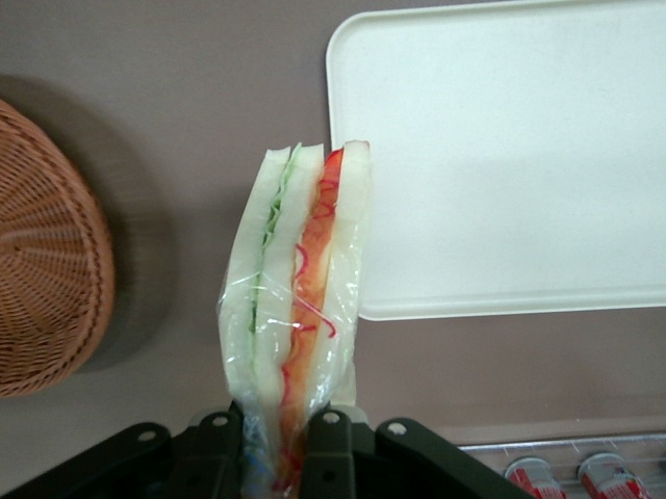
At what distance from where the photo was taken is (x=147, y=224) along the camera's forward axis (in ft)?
1.252

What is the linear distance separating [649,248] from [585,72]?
0.177 meters

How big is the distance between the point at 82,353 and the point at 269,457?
325 millimetres

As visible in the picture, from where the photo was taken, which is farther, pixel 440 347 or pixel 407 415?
pixel 407 415

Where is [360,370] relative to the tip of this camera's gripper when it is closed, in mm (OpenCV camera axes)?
(39, 71, 267)

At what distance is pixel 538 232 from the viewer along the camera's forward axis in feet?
1.228

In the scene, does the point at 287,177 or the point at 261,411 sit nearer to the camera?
the point at 261,411

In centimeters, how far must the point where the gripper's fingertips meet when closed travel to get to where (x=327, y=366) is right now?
4.2

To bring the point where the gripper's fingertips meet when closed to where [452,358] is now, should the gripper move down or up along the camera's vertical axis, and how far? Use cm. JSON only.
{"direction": "down", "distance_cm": 5.6}

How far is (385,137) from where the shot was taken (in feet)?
1.146

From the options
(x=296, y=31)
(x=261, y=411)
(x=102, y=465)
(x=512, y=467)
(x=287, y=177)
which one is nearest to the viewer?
(x=102, y=465)

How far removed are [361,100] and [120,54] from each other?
0.672 ft

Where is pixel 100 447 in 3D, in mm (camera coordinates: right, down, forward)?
(-60, 50, 103)

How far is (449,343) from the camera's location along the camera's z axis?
0.417 metres

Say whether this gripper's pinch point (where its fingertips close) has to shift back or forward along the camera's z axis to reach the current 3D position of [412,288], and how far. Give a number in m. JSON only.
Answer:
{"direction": "forward", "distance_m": 0.232}

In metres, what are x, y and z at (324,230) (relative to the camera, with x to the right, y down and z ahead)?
(-0.004, -0.009, 0.150)

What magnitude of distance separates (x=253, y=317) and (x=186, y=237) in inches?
10.99

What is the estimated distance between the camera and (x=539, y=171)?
355 mm

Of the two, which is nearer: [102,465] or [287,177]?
[102,465]

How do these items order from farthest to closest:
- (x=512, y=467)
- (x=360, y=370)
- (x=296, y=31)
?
(x=512, y=467)
(x=360, y=370)
(x=296, y=31)

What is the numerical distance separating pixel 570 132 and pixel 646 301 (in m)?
0.190

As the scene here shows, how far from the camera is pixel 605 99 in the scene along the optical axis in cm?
33.4

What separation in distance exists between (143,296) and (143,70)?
21.3 cm

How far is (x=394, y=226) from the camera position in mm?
375

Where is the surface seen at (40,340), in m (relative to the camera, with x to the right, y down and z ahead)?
(-0.299, 0.087, 0.405)

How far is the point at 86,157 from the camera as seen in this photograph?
362 millimetres

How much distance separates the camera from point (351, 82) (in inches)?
13.20
